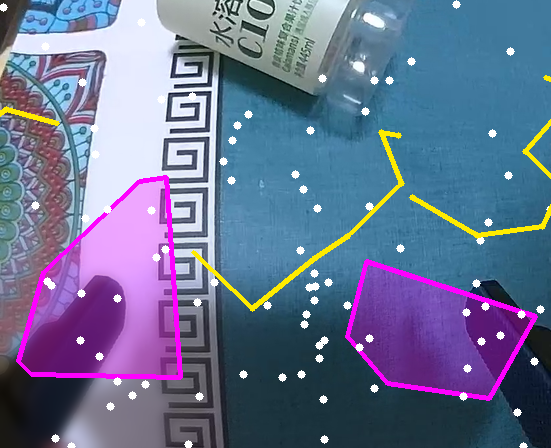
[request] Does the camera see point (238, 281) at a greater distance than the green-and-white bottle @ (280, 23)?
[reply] yep
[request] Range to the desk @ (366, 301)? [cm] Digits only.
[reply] 17.2
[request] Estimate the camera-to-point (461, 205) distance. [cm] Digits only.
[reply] 18.5
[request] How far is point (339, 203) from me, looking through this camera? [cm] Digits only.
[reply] 18.2
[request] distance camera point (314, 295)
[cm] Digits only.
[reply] 17.2
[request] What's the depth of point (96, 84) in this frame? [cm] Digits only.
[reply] 18.7
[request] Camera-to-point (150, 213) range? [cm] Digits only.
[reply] 17.5
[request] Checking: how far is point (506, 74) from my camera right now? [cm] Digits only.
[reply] 20.5
